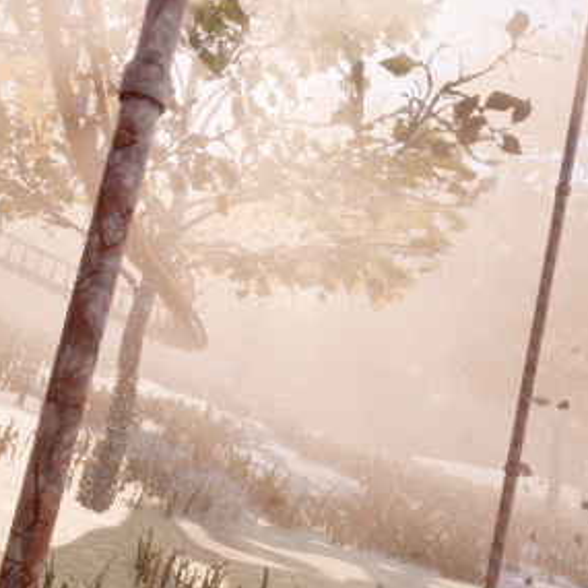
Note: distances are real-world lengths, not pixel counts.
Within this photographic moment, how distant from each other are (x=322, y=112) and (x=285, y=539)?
37.5 meters

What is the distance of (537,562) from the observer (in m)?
33.5

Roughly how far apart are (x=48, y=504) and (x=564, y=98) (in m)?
64.0

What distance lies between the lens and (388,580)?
62.8 feet

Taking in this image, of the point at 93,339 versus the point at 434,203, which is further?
the point at 434,203

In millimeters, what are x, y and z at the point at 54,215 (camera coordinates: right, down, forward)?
(-6605, -2099, 17542)

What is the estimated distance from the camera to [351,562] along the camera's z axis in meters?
20.7

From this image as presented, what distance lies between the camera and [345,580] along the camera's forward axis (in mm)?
17537

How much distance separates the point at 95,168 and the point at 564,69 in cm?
5603

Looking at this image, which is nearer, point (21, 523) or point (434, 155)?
point (21, 523)

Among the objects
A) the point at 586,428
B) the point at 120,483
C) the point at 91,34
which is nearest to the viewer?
the point at 91,34

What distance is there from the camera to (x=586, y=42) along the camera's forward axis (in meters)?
10.5

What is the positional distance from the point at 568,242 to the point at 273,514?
40.9 meters

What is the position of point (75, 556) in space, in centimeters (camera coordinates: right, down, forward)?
(-458, 548, 1288)

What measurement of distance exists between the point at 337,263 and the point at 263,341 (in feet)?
192

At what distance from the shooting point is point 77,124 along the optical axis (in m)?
14.2

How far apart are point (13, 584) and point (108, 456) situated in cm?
1519

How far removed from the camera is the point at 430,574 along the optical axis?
22.2 metres

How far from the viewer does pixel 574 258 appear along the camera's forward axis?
57.7m

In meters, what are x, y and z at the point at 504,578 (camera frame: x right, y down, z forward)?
(7.89, 11.02, 25.80)

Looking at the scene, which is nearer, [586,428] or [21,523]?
[21,523]

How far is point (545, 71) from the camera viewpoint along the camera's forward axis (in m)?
62.1

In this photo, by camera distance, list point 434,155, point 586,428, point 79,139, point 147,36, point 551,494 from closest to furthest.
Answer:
point 147,36 < point 79,139 < point 434,155 < point 551,494 < point 586,428
